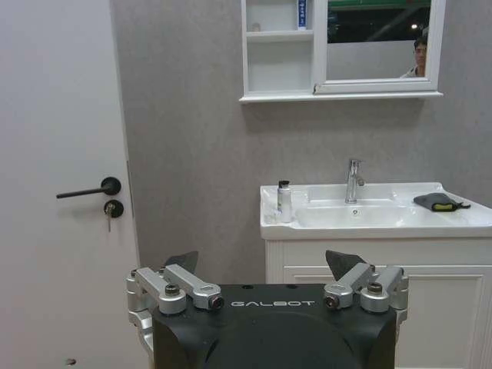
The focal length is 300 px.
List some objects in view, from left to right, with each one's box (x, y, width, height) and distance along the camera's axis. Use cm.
- white door: [0, 0, 148, 369]; 91.1 cm
- black door handle: [56, 177, 65, 22]; 85.2 cm
- metal key: [105, 203, 10, 29]; 86.4 cm
- white bottle: [278, 181, 14, 42]; 104.8 cm
- silver faucet: [345, 158, 20, 46]; 125.1 cm
- dark gray pouch: [414, 193, 56, 19]; 112.8 cm

